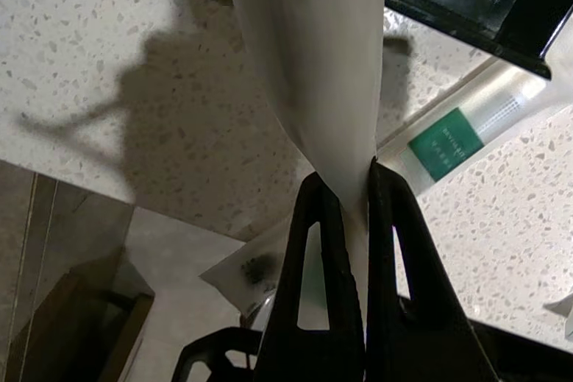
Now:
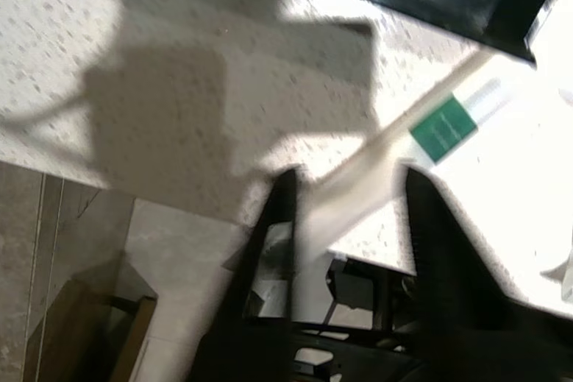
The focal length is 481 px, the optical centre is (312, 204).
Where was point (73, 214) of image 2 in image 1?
[69, 207]
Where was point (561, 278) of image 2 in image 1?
[566, 313]
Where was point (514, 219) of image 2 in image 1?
[518, 247]
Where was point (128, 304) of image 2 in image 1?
[124, 300]
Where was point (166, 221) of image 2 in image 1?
[168, 219]
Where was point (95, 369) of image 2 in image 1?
[86, 365]
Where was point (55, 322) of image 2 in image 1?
[44, 315]
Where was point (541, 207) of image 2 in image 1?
[549, 236]
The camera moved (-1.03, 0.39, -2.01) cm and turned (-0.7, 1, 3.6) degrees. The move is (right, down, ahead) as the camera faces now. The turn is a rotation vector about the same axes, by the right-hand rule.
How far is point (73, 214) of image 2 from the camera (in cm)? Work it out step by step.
Same point in image 1: (69, 207)
Lens distortion: small
Without the rotation = (69, 207) rotated by (0.7, -1, -3.6) degrees = (59, 217)
Shift in x = 59 − 73 = -14 px
Pixels from centre = 59 − 312 = -253 px
Depth = (focal length × move right − pixels from centre × move ahead) / shift = (481 × (-1.03) − (-253) × (-2.01)) / (-14) = (-495.43 − 508.53) / (-14) = -1003.96 / (-14) = 71.7 cm
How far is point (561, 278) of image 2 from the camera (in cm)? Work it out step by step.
Same point in image 1: (566, 313)
Lens distortion: small
Without the rotation = (566, 313) rotated by (0.7, -1, -3.6) degrees = (561, 290)
Shift in y = 290 − 278 = 12 px
Pixels from centre = 290 − 204 = 86 px
Depth = (focal length × move down − pixels from centre × move ahead) / shift = (481 × 0.39 − 86 × (-2.01)) / 12 = (187.59 − (-172.86)) / 12 = 360.45 / 12 = 30.0 cm
